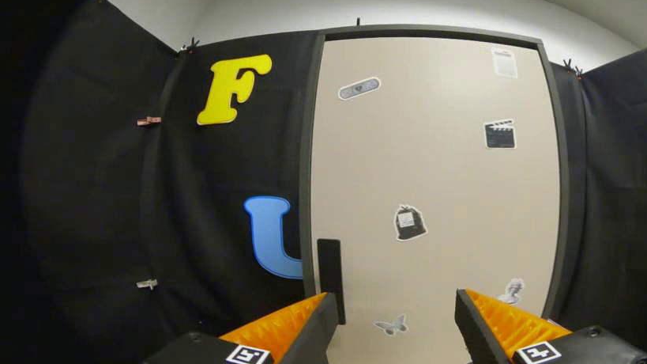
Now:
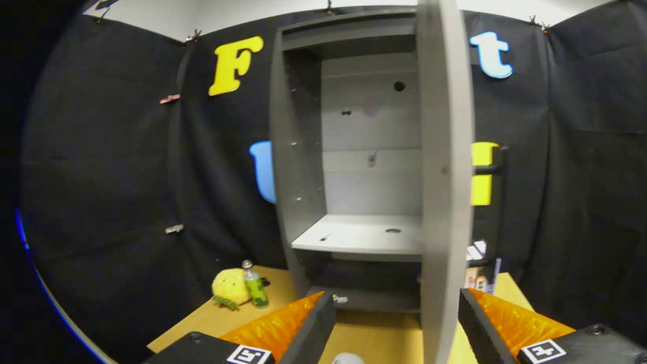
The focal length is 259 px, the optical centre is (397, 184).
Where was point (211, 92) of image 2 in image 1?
[200, 120]
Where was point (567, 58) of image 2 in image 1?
[605, 109]
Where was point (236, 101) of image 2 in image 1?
[230, 136]
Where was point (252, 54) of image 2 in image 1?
[257, 76]
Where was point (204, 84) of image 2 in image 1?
[192, 108]
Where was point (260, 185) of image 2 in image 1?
[257, 250]
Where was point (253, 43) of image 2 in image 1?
[259, 63]
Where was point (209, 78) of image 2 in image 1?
[200, 102]
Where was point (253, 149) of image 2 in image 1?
[250, 204]
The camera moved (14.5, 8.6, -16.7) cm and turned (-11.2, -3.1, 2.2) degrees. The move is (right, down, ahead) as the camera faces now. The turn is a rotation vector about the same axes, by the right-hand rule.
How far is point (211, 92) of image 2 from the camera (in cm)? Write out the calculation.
Match in image 1: (200, 120)
Lens distortion: too large to triangulate
Depth by eye: about 81.4 cm
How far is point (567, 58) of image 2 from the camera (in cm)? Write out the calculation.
Match in image 1: (605, 109)
Lens distortion: too large to triangulate
Depth by eye: about 80.1 cm
